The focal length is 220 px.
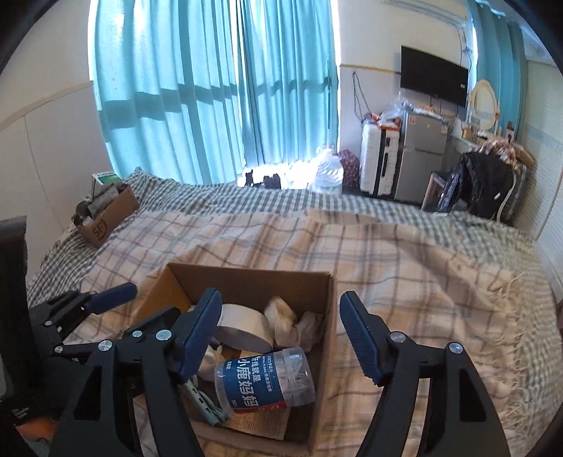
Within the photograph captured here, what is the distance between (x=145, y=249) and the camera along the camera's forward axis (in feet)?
1.336

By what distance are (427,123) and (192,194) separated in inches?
68.77

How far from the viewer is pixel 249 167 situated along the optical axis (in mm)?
2285

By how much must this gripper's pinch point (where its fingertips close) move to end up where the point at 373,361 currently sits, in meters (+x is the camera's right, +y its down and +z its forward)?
(0.035, 0.013, -0.060)

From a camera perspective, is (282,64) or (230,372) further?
(282,64)

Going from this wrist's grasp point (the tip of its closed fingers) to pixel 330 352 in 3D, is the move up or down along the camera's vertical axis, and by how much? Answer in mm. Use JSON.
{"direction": "down", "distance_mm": 60}

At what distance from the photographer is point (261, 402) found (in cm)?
14.9

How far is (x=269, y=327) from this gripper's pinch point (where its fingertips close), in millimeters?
121

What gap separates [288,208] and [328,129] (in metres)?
1.847

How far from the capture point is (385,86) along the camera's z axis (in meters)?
1.446

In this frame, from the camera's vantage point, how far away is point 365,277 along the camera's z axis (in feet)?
1.050

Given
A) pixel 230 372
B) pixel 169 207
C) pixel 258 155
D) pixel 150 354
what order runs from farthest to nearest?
1. pixel 258 155
2. pixel 169 207
3. pixel 230 372
4. pixel 150 354

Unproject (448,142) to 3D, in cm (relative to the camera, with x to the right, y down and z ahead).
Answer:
(153.5, -86.0, 141.3)

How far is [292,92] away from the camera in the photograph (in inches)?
70.31

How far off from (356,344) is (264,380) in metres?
0.113

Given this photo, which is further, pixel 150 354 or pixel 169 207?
pixel 169 207

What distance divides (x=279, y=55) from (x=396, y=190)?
1.687m

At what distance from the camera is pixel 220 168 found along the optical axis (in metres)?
1.674

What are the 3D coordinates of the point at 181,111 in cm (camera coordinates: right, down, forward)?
(-61.3, -76.6, 107.0)

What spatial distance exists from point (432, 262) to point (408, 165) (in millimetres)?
1579

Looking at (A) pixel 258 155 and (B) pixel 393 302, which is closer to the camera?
(B) pixel 393 302

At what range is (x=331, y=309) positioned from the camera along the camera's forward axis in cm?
20.6

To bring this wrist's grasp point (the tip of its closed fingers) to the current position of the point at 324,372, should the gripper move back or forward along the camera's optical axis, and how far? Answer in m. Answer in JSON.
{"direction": "forward", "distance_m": 0.027}

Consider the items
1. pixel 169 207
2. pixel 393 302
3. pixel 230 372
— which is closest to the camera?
pixel 230 372

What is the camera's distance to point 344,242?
0.380 m

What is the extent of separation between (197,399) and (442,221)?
54.4 cm

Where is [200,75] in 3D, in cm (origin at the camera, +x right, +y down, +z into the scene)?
(-56.7, -111.9, 113.0)
